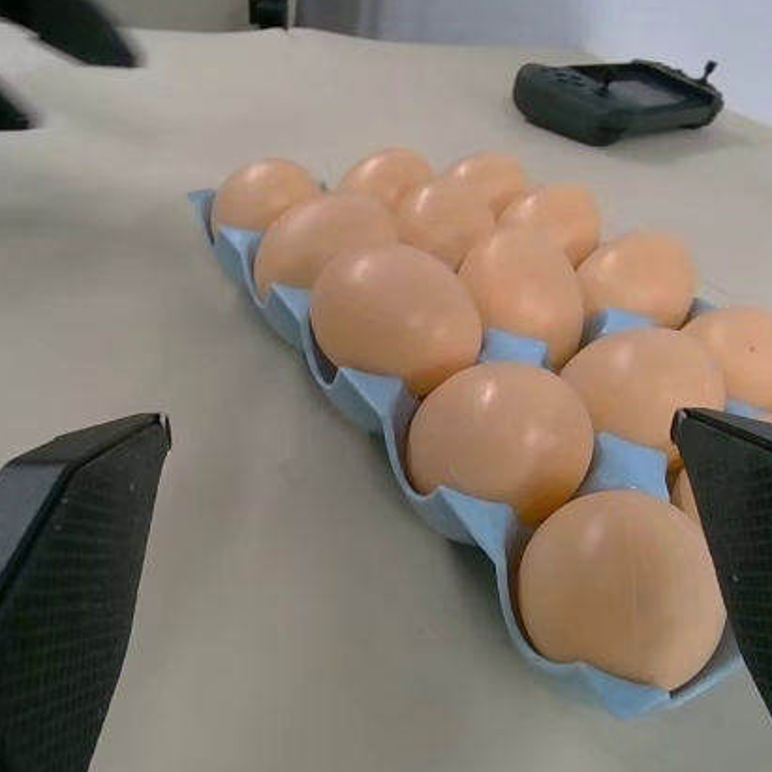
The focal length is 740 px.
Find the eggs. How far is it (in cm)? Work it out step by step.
Pixel: (502, 440)
Endpoints: (417, 409), (589, 463)
Apparent span = sqrt((589 - 417)**2 + (463 - 409)**2) = 180 px
Real span ~ 4.4 cm
Depth = focal length * real span / apparent span = 740 * 4.4 / 180 = 18.1 cm
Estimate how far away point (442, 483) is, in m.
0.183
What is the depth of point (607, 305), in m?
0.258
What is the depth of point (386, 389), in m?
0.199
